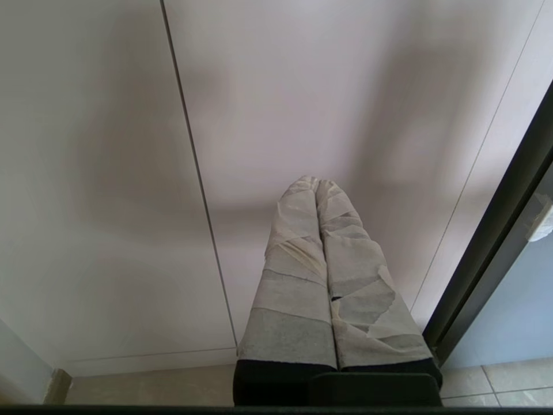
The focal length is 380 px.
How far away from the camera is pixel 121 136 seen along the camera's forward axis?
0.537 meters

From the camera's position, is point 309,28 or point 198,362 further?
point 198,362

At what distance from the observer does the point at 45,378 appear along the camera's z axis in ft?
3.212

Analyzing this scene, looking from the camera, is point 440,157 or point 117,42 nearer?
point 117,42

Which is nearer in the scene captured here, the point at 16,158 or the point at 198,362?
the point at 16,158

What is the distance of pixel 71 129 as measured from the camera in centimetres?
52.2

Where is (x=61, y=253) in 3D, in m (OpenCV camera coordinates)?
(-0.392, 0.084, 0.696)

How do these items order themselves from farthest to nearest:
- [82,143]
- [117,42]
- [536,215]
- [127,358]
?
[127,358] > [536,215] > [82,143] > [117,42]

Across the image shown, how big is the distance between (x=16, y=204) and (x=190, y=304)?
40.7cm

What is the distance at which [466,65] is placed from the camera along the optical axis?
0.516m

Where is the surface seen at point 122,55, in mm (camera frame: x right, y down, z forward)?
(-184, -182, 460)

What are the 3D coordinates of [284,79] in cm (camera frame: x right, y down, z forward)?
(1.1, -16.9, 50.2)

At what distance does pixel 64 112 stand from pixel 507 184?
2.500 feet

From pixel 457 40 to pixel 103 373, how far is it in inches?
45.64

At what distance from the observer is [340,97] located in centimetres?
53.0

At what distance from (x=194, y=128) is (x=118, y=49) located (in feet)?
0.442

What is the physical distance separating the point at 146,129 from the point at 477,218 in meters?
0.637

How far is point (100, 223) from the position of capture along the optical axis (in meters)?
0.651

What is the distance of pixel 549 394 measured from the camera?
1.066 meters

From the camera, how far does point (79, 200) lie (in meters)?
0.610

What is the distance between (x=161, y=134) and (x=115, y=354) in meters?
0.718

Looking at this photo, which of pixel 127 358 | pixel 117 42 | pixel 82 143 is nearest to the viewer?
pixel 117 42

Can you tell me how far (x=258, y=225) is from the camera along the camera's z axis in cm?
69.6
